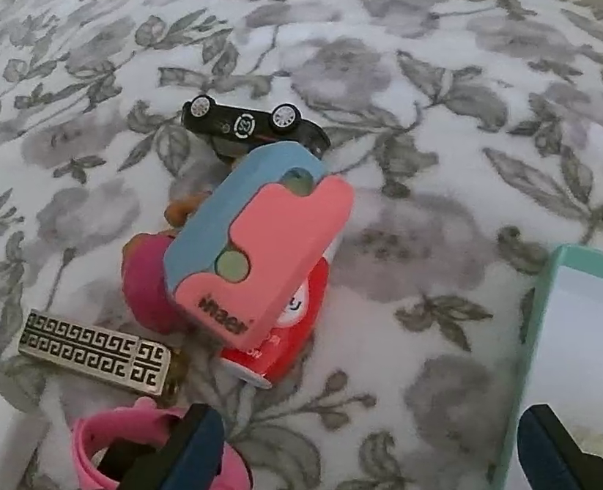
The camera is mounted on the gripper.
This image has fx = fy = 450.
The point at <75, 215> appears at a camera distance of 22.0 centimeters.
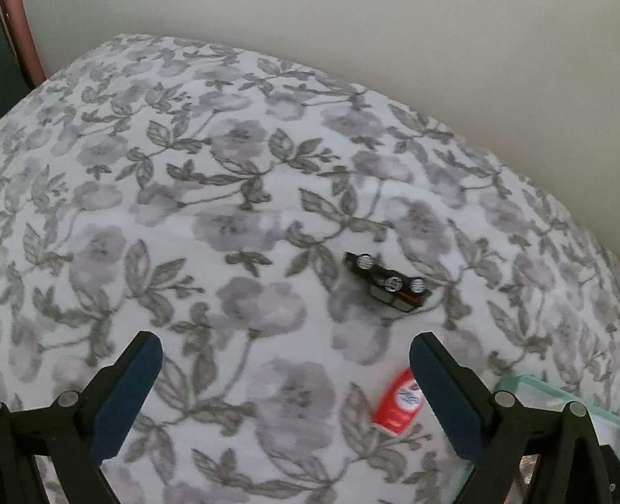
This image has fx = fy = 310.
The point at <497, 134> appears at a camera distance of 35.9 centimeters.
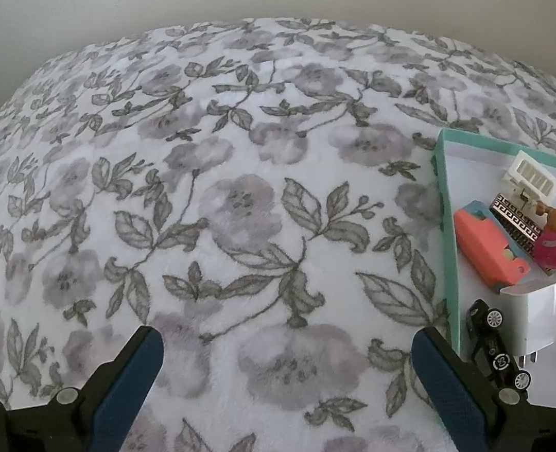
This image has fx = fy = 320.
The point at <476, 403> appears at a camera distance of 5.9 centimeters.
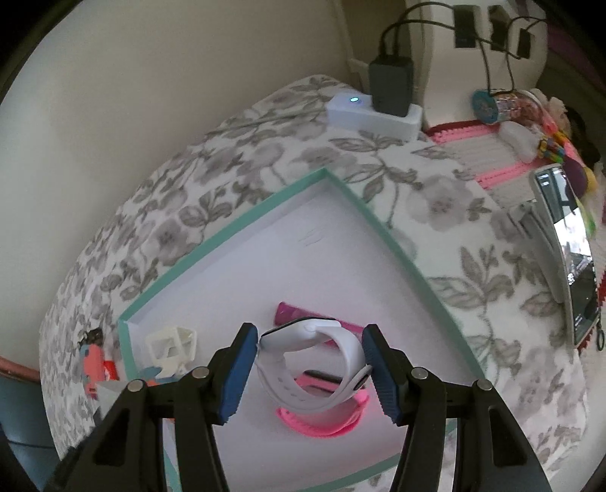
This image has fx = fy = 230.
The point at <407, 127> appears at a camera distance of 20.9 centimeters.
